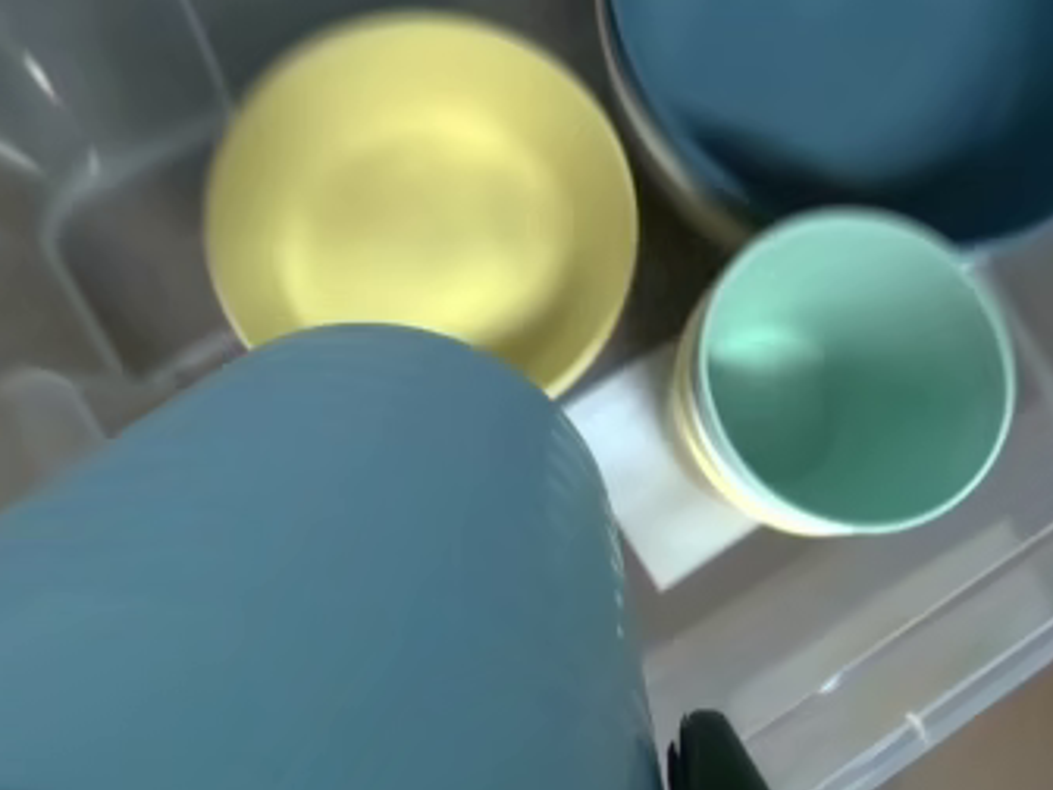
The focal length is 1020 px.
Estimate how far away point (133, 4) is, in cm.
31.3
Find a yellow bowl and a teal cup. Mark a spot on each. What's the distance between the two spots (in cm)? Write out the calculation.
Yellow bowl: pixel (418, 186), depth ≈ 32.8 cm
Teal cup: pixel (850, 352), depth ≈ 31.1 cm
Gap in the image plane ≈ 14.6 cm
Depth gap = 32.8 - 31.1 = 1.7 cm
Straight-line distance = √(gap in the image plane² + depth gap²) = √(14.6² + 1.7²) = 14.7 cm
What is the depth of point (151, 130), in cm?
34.2
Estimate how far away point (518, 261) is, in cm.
33.2
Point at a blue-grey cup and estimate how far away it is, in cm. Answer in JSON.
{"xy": [897, 4], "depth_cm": 34.5}
